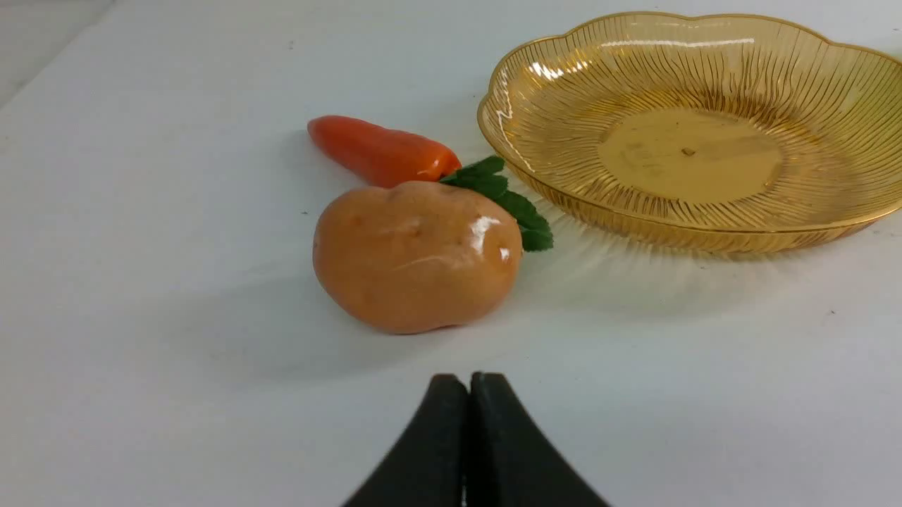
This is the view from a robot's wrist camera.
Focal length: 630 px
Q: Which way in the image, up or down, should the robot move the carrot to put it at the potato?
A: down
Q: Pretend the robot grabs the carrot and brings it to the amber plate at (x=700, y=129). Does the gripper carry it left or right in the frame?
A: right
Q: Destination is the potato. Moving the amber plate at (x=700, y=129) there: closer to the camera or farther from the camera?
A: closer
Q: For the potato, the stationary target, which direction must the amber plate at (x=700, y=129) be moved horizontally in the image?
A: left
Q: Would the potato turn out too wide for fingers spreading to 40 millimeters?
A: yes
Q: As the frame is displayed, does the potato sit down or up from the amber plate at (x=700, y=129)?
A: down
